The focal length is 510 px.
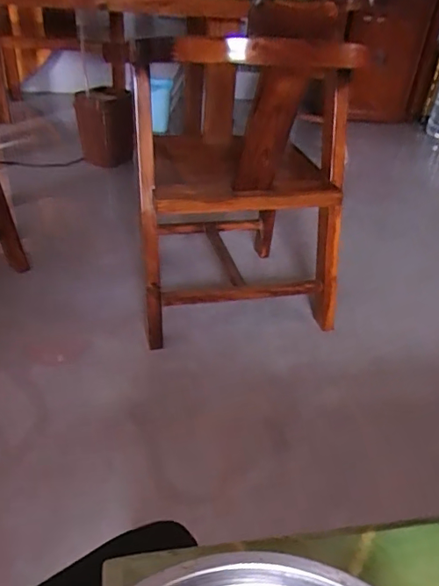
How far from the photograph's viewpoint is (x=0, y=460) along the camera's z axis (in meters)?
1.287

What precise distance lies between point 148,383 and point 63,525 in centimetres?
43.1

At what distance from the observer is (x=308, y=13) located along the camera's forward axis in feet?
3.116

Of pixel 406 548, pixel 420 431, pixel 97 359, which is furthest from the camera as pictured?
pixel 97 359

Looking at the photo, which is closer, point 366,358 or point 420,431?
point 420,431

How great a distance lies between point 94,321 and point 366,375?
2.469 ft

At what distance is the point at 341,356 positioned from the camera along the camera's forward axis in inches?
55.72

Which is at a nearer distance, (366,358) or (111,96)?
(366,358)

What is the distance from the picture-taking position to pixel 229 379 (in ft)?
4.161

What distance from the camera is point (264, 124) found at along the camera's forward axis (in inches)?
42.72

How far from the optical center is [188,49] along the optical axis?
891 millimetres

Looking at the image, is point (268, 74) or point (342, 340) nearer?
point (268, 74)

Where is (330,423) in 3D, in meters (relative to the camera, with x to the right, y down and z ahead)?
(0.267, 0.314, 1.196)

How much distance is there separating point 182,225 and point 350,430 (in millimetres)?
810

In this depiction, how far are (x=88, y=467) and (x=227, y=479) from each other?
38.5 centimetres

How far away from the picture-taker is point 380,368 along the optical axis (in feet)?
4.293

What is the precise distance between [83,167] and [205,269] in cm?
77.8

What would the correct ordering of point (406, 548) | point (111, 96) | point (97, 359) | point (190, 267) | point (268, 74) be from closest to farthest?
point (406, 548) < point (268, 74) < point (97, 359) < point (190, 267) < point (111, 96)

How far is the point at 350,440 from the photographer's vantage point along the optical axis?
118.0 cm

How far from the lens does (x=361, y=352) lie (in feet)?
4.605

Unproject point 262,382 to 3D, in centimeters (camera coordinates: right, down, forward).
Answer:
(10.8, 22.5, 124.7)

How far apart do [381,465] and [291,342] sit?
0.428m

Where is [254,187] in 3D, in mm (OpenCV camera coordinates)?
(87, -263, 1290)
